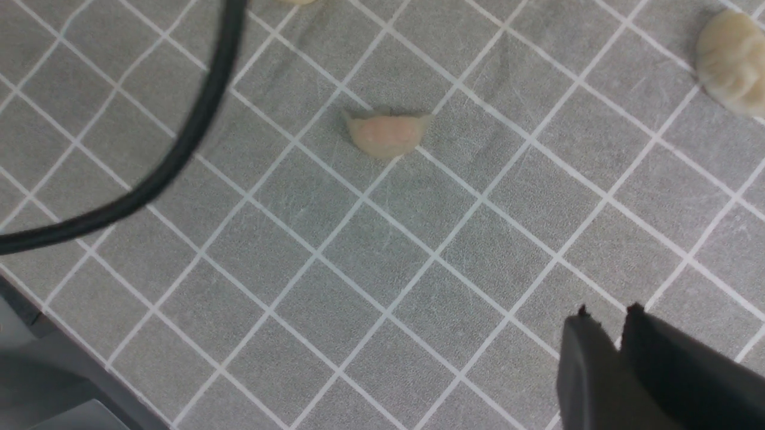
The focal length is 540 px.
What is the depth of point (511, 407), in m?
0.27
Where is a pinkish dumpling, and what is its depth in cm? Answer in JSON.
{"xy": [386, 135], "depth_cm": 27.1}
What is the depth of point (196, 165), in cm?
29.4
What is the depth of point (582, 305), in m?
0.28
